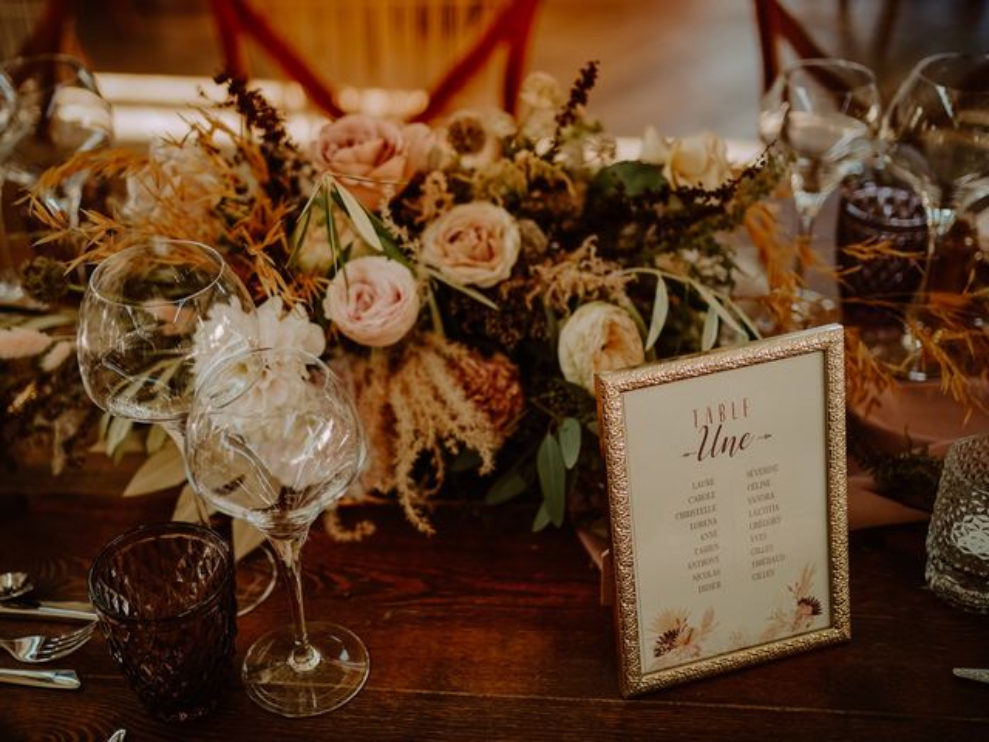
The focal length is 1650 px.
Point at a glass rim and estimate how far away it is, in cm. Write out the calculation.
Position in the image: (152, 534)
Edges: (87, 588), (232, 552)
Size in the image = √((232 − 87)² + (588 − 552)²) = 149 px
Actual size ≈ 8.7 cm
Depth = focal length × actual size ÷ size in the image = 1650 × 8.7 ÷ 149 = 96.3 cm
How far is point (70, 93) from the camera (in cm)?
134.4
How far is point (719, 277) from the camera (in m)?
1.178
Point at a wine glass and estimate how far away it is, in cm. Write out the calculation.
Position in the image: (164, 343)
Edges: (139, 245), (241, 612)
Size in the image = √((241 − 139)² + (612 − 245)²) = 381 px
Actual size ≈ 22.9 cm
Depth = focal length × actual size ÷ size in the image = 1650 × 22.9 ÷ 381 = 99.2 cm
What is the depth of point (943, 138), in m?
1.165
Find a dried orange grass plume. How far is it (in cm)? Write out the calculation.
Position in the image: (431, 415)
Edges: (367, 487), (496, 356)
Size in the image = √((496 − 367)² + (487 − 356)²) = 184 px
Actual size ≈ 12.1 cm
Depth = focal length × actual size ÷ size in the image = 1650 × 12.1 ÷ 184 = 108.5 cm
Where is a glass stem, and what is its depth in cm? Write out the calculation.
Position in the image: (295, 600)
Edges: (286, 538), (306, 671)
Size in the image = √((306 − 286)² + (671 − 538)²) = 134 px
Actual size ≈ 7.8 cm
Depth = focal length × actual size ÷ size in the image = 1650 × 7.8 ÷ 134 = 96.0 cm
